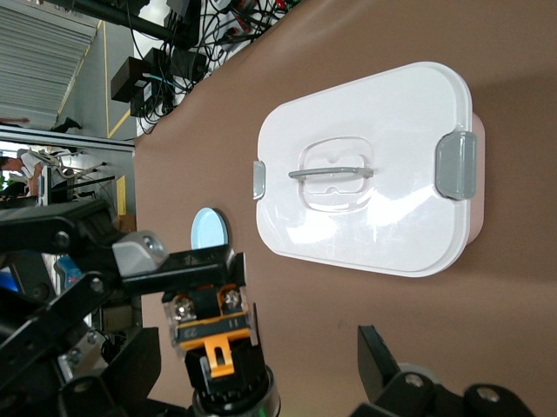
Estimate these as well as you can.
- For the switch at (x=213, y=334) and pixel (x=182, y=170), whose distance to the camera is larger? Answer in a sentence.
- Comparing pixel (x=182, y=170) and the switch at (x=213, y=334), the more distant object is pixel (x=182, y=170).
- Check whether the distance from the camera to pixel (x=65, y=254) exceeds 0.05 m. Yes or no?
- Yes
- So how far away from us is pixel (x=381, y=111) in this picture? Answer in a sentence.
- Along the camera's viewing axis, pixel (x=381, y=111) is 0.39 m out.
